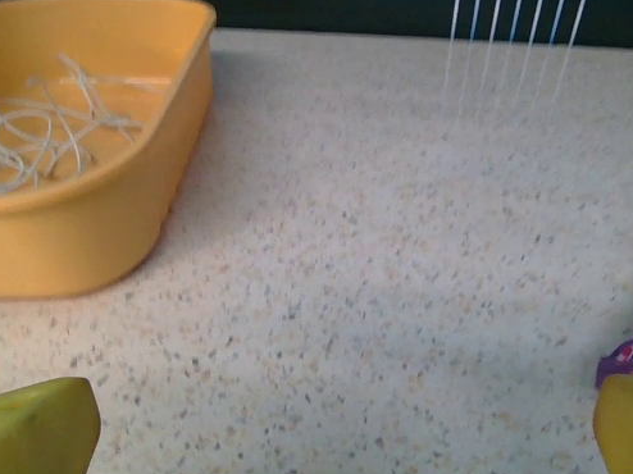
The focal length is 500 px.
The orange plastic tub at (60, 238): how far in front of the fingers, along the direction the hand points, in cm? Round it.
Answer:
Roughly 10 cm ahead of the tips.
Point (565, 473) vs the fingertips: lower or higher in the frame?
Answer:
In the frame, point (565, 473) appears lower than the fingertips.
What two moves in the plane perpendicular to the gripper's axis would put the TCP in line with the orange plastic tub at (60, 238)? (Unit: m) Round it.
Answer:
It's 0.11 m to the left and 0.02 m down in the gripper's frame.
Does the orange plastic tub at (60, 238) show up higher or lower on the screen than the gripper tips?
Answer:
In the photo, the orange plastic tub at (60, 238) appears higher than the gripper tips.
